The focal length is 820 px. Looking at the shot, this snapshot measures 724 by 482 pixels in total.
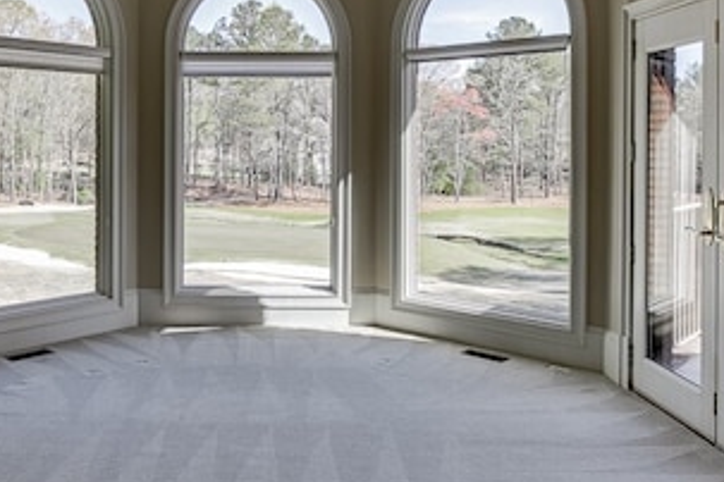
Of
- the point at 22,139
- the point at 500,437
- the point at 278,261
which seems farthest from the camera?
the point at 278,261

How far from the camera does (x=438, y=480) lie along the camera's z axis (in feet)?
11.5

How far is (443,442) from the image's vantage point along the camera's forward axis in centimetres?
393

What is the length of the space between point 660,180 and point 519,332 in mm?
1440

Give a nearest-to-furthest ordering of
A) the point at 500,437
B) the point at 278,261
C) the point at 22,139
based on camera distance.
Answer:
the point at 500,437
the point at 22,139
the point at 278,261

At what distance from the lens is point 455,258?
5859mm

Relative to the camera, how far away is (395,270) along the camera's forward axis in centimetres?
595

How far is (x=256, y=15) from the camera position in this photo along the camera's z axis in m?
5.79

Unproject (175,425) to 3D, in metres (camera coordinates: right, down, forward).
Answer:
(-0.89, 0.87, 3.95)

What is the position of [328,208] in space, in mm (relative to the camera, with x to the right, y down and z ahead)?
(-255, -243, 6016)

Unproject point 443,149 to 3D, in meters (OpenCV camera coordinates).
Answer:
(0.55, -0.65, 5.78)

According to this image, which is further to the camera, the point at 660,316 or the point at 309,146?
the point at 309,146

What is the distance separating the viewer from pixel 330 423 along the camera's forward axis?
4.08 meters

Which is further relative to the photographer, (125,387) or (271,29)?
(271,29)

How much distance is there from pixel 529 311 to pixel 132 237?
8.96 ft

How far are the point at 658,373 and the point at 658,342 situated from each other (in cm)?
16

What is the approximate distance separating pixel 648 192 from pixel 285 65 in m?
2.58

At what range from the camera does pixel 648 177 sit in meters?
4.66

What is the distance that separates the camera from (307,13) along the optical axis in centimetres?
582

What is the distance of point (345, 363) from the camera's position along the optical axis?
201 inches

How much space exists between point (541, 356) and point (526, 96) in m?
1.64

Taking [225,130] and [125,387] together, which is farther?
[225,130]

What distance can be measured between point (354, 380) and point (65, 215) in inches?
89.6
